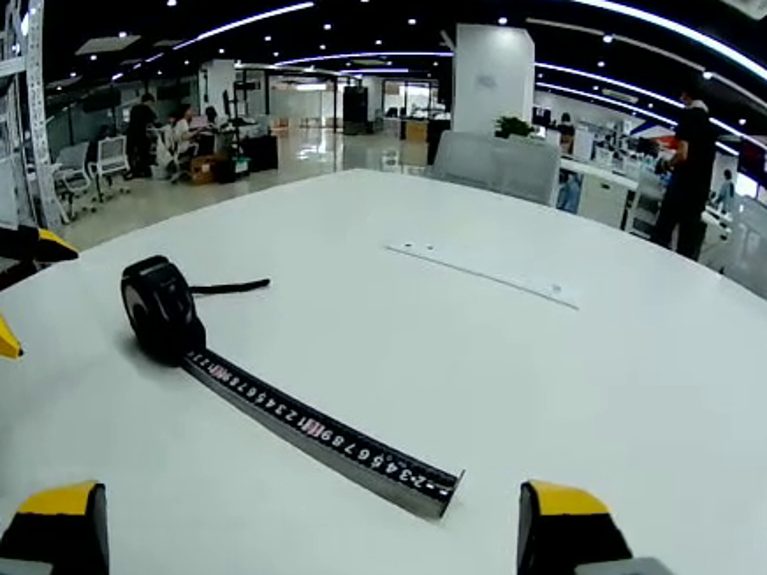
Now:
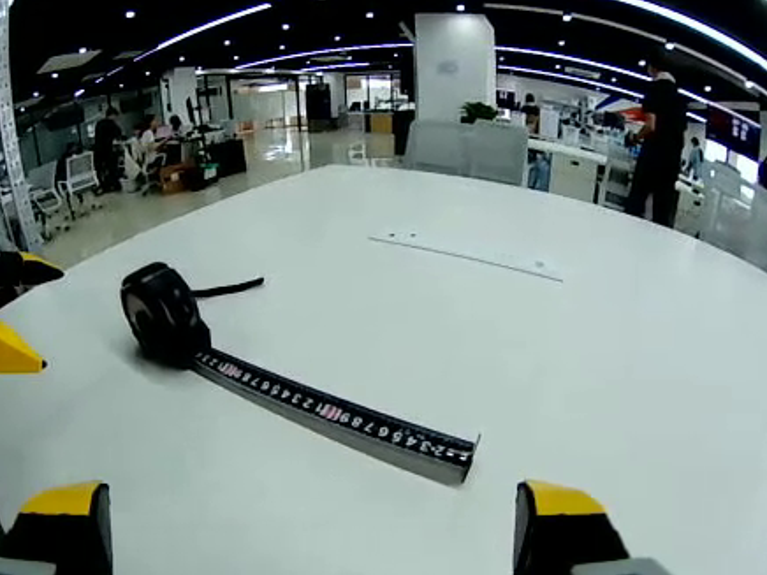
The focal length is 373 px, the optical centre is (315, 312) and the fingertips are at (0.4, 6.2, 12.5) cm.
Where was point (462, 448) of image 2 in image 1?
[443, 482]
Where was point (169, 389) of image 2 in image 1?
[160, 386]
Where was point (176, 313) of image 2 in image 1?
[170, 309]
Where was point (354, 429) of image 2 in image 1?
[334, 449]
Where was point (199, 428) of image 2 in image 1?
[186, 429]
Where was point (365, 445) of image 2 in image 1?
[343, 467]
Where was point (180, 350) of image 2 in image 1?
[172, 347]
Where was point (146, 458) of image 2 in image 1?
[136, 453]
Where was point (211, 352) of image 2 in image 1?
[204, 352]
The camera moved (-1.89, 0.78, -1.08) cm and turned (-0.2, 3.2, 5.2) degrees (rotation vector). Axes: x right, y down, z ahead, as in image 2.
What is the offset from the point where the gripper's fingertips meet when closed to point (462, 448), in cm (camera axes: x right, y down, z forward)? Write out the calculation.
In image 1: (443, 482)
Lens distortion: significant, but it mostly cancels in the depth
With the camera's turn undone = (443, 482) rotated by (0.2, -3.2, -5.2) degrees = (434, 466)
Disparity in x = 434 - 462 = -28 px
Pixels from centre = 434 - 315 = 119 px
Depth = (focal length × move right - pixels from centre × move ahead) / disparity = (373 × (-1.89) - 119 × (-1.08)) / (-28) = (-704.97 - (-128.52)) / (-28) = -576.45 / (-28) = 20.6 cm
Right of the camera ≈ 9.0 cm
Down from the camera ≈ 8.4 cm
Offset = (right, down, depth) - fingertips = (9.0, 8.4, 20.6) - (0.4, 6.2, 12.5) = (8.6, 2.2, 8.1) cm
Between the fingers? no
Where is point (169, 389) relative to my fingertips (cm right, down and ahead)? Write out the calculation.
In image 1: (160, 386)
Lens distortion: too large to triangulate
Estimated depth ≈ 29.6 cm
Right of the camera ≈ -12.5 cm
Down from the camera ≈ 6.5 cm
Offset = (right, down, depth) - fingertips = (-12.5, 6.5, 29.6) - (0.4, 6.2, 12.5) = (-12.9, 0.3, 17.1) cm
Between the fingers? no
